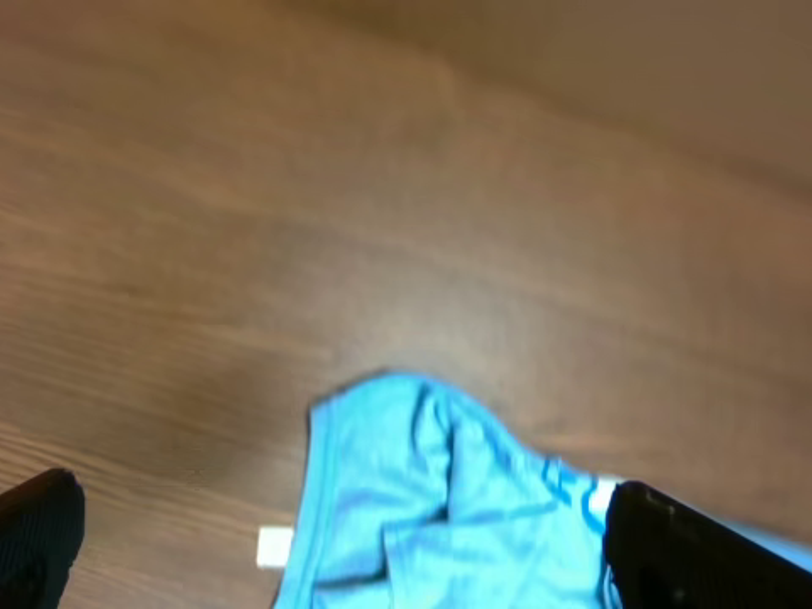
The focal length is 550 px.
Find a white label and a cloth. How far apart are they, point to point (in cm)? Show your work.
White label: pixel (274, 535), depth ~ 39.0 cm
Cloth: pixel (452, 521), depth ~ 39.9 cm
Difference in the image plane ~ 12.8 cm
Depth difference = 39.9 - 39.0 = 0.9 cm
Straight-line distance = sqrt(difference in the image plane**2 + depth difference**2) = sqrt(12.8**2 + 0.9**2) = 12.8 cm
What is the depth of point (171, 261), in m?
0.404
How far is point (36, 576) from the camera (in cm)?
8.3
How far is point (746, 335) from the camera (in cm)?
44.6
